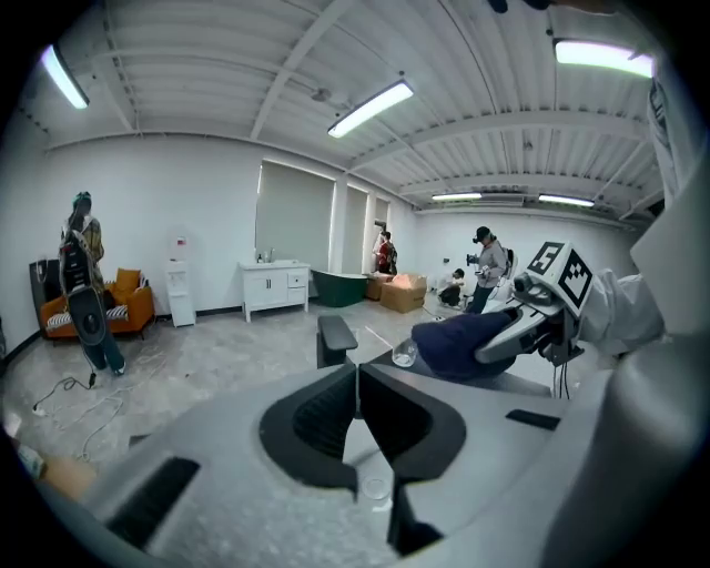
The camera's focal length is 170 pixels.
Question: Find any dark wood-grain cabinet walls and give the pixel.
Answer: This photo doesn't show any dark wood-grain cabinet walls.

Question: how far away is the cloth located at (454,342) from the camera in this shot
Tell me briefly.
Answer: 18 cm from the camera.

